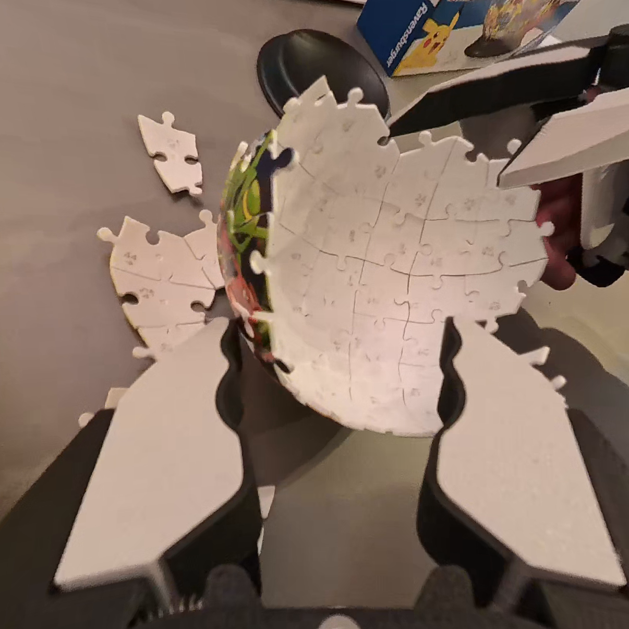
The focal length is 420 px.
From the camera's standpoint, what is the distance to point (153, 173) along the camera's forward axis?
0.670 feet

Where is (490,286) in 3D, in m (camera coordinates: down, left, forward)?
(-0.011, -0.075, 0.175)

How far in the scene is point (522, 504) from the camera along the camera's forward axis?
2.53 inches

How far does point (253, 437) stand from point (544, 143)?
150 mm

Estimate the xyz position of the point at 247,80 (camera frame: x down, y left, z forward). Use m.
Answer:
(-0.130, 0.036, 0.253)

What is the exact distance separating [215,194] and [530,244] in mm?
146

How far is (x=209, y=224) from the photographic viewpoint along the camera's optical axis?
0.196 m

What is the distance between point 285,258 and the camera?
0.154m

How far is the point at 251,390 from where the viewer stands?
0.591ft

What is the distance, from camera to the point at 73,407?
0.153m

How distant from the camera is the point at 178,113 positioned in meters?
0.224

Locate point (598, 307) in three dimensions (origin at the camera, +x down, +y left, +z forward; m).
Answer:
(-0.004, -0.223, 0.315)

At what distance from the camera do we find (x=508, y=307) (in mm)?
172

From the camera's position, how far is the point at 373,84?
0.279m
